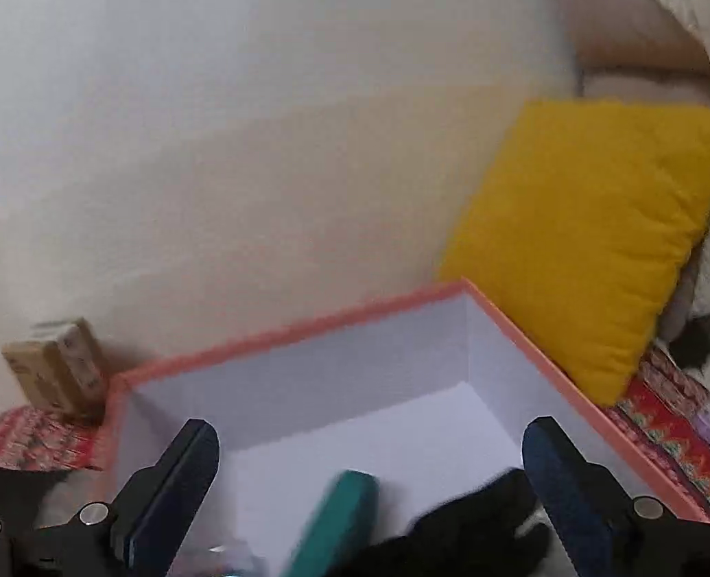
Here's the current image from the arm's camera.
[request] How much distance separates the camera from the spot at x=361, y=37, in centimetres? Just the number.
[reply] 54.2
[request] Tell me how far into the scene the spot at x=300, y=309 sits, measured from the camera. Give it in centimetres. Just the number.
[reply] 68.1
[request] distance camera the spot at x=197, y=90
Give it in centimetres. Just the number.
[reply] 52.2
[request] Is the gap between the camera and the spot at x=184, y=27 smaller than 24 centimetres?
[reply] No.
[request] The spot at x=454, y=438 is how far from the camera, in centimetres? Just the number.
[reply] 37.3
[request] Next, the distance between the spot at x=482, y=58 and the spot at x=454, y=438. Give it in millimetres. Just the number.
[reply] 558
